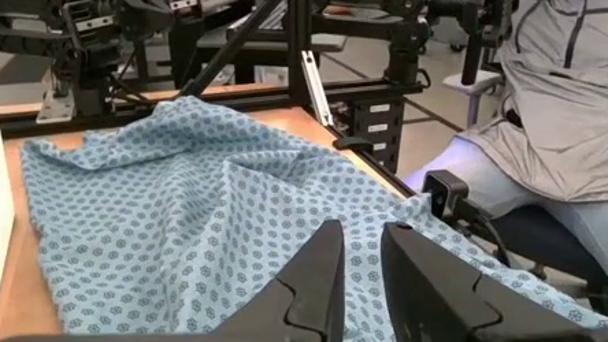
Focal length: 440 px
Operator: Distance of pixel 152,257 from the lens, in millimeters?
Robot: 438 mm
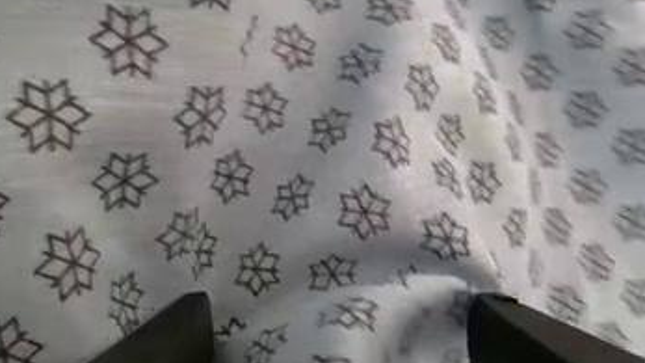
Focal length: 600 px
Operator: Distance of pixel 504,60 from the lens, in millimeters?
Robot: 145 mm
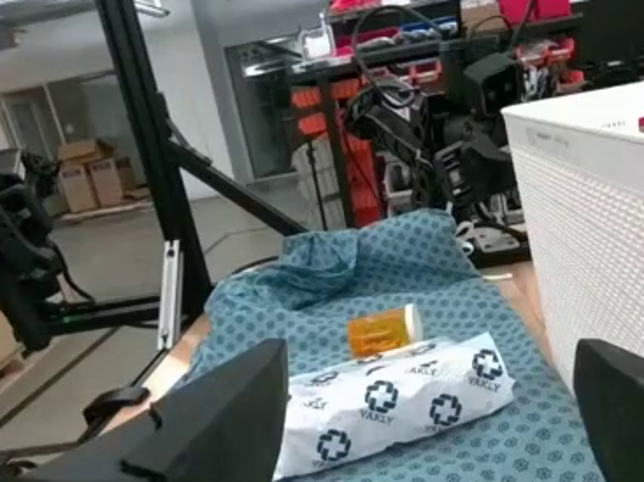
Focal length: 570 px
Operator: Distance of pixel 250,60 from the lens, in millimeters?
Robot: 5426 mm
